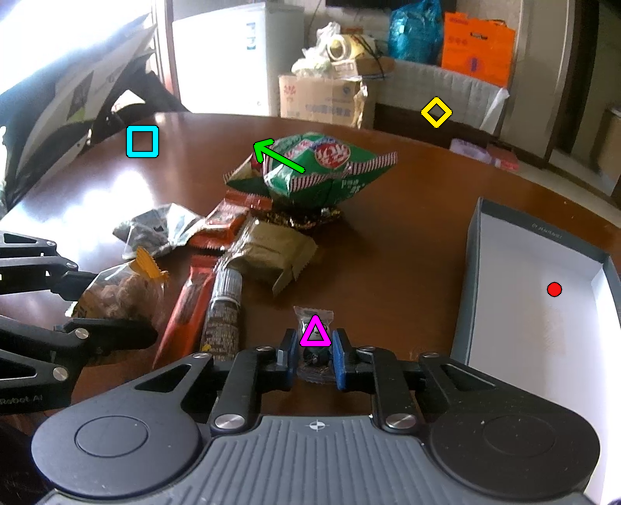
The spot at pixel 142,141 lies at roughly 46 cm from the camera.
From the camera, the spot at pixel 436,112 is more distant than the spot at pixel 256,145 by 109 cm.
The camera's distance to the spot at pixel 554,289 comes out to 20 cm.
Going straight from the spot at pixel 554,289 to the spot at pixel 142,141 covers 69 cm.
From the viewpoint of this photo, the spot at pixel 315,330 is 15 cm away.
